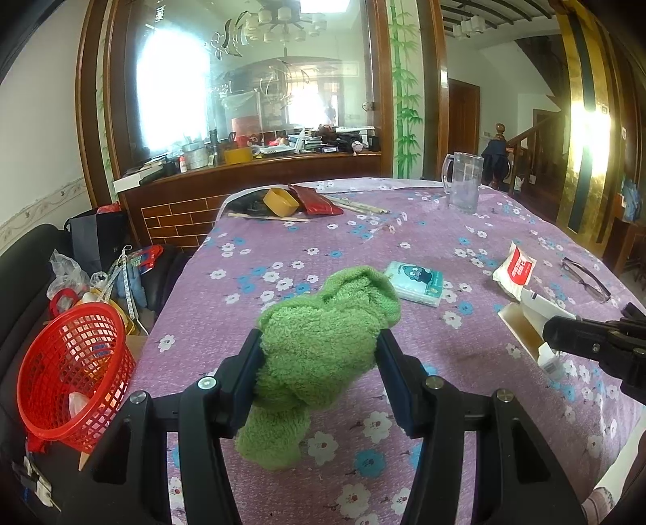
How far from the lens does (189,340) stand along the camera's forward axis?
239 mm

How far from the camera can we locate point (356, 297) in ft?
0.434

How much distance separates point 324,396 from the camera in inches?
3.63

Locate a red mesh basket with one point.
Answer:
(72, 375)

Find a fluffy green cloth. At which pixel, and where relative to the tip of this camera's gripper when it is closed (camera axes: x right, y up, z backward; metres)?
(323,355), offset (0.001, 0.001, 0.038)

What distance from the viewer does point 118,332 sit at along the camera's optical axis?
0.198m

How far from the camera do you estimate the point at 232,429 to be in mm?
62

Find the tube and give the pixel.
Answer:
(537, 300)

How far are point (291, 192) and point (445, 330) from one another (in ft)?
1.574

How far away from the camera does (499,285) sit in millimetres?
297

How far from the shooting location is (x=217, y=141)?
899 mm

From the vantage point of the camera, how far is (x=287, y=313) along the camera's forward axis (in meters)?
0.105

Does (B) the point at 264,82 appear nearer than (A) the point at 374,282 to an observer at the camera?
No

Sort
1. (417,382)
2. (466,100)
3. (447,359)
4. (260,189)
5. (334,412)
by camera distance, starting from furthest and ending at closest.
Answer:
(466,100), (260,189), (447,359), (334,412), (417,382)

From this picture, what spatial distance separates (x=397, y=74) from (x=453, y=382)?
1.166 meters

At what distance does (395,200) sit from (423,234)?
0.209 metres

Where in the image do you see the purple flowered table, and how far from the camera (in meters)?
(283, 250), 0.408 meters

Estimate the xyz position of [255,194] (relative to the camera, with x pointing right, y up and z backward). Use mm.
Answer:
(-157, 182, -560)

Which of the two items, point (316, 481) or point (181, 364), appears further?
point (181, 364)

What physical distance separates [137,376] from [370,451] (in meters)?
0.234

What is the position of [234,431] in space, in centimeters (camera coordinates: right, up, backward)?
(-2.8, -5.1, -6.3)
